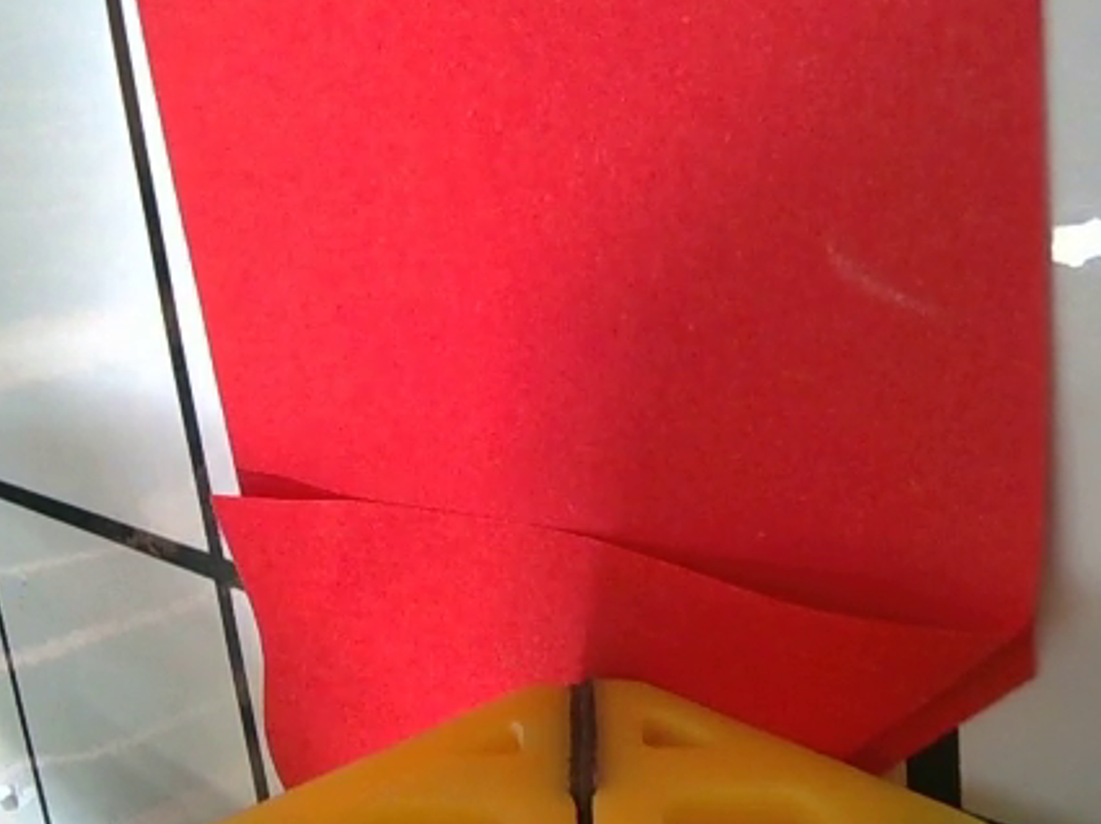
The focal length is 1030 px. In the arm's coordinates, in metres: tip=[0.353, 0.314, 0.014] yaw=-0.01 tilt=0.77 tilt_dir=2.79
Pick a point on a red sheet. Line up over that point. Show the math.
Red sheet: at (597, 63)
Spot straight below the gripper: (603, 727)
Offset right in the image ≈ 0.002 m
Offset up in the image ≈ 0.059 m
Image right, in the arm's axes = (cos(yaw), sin(yaw)) = (cos(-0.01), sin(-0.01)) = (1.000, -0.010)
Image up, in the arm's axes = (-sin(yaw), cos(yaw)) = (0.010, 1.000)
Move = offset right * image right + offset up * image up = 0.002 * (1.000, -0.010) + 0.059 * (0.010, 1.000) = (0.003, 0.059) m
Goal = tip + move = (0.353, 0.314) + (0.003, 0.059) = (0.356, 0.373) m
Distance to move = sqrt(0.003^2 + 0.059^2) = 0.059 m
Lined up already (within 0.02 m)? 0.059 >= 0.02, so no
